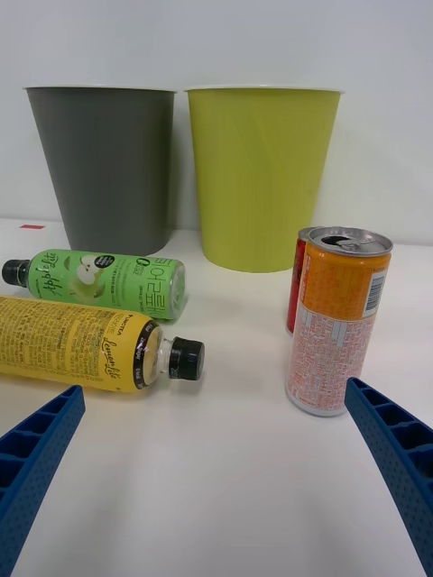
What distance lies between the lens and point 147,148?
47.1 cm

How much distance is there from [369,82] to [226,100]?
266mm

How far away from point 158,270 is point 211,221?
0.550 ft

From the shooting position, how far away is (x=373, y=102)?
0.528 m

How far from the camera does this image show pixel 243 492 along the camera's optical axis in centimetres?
21.3

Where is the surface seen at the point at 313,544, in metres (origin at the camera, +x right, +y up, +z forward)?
(0.053, -0.137, 0.188)

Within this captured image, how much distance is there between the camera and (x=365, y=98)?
52.7 cm

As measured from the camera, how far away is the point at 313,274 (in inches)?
8.78

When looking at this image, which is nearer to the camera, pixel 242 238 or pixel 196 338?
pixel 196 338

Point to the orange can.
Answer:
[337,320]

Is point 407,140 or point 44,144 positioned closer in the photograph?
point 44,144

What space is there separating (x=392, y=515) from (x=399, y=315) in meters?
0.250

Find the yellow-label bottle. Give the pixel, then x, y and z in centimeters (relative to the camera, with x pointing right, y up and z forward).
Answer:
(85, 343), at (-9.4, -4.0, 25.5)

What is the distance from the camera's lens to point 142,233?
52.6 centimetres

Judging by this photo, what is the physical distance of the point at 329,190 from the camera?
23.63 inches

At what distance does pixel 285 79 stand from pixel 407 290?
35.7cm

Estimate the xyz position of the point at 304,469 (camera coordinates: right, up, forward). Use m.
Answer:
(0.058, -0.117, 0.227)

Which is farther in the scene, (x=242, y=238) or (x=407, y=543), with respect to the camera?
(x=242, y=238)

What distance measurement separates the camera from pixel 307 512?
20.2cm
